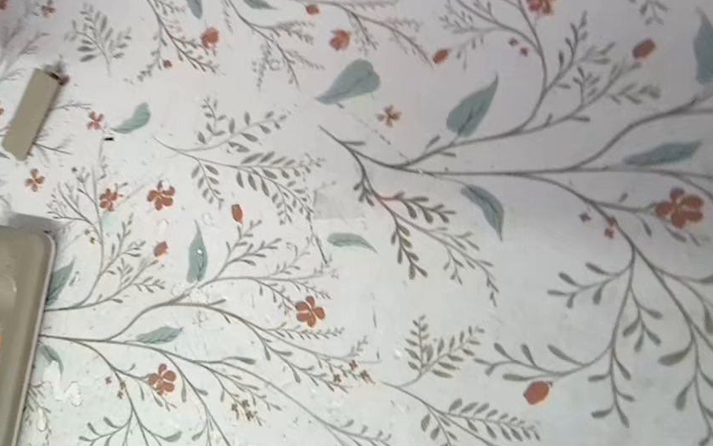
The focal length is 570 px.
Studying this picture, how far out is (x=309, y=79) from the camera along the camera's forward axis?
1.026 ft

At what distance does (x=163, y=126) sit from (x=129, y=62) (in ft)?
0.164

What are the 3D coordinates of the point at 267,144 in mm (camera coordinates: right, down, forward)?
(-50, -41, 310)

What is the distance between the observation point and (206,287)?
0.302m

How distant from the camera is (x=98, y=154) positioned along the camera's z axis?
322 millimetres

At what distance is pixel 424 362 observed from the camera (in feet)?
0.940

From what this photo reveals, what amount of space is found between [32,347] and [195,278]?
0.107m

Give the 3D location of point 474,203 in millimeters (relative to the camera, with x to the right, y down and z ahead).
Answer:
(51, -10, 295)

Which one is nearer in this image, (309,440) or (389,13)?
(309,440)

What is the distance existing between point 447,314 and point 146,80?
0.685 feet

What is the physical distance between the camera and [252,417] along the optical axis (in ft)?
0.952

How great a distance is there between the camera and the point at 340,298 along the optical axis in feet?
0.965

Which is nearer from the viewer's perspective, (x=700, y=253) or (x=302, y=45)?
(x=700, y=253)

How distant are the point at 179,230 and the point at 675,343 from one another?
0.229 m

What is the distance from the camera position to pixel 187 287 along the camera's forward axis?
11.95 inches

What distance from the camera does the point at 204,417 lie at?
0.960 feet

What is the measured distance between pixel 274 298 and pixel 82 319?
4.60 inches

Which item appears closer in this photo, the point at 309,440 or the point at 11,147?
the point at 309,440

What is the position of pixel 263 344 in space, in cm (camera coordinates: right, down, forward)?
(-5.0, 5.8, 29.5)

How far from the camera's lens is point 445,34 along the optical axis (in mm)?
308

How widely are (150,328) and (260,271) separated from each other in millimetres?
70
